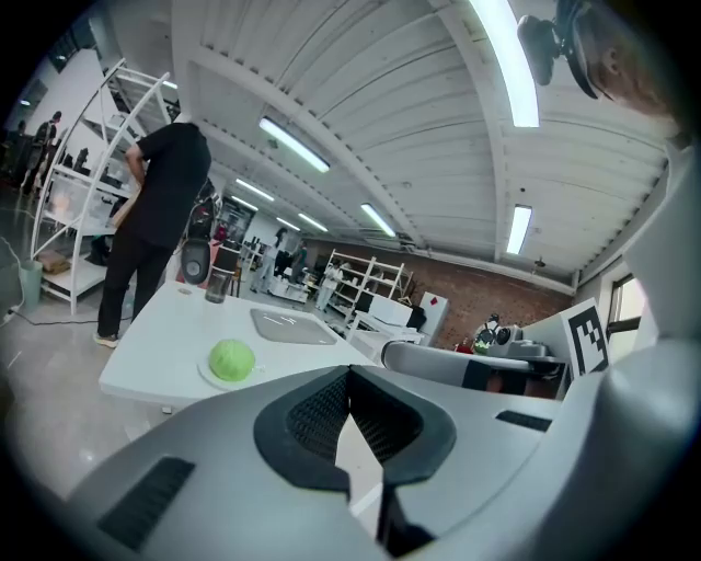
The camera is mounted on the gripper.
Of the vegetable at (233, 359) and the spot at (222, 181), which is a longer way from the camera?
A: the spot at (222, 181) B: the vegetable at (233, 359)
A
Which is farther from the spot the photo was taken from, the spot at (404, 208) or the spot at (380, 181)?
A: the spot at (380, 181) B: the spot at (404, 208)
B
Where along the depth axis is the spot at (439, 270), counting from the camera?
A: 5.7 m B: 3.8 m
B
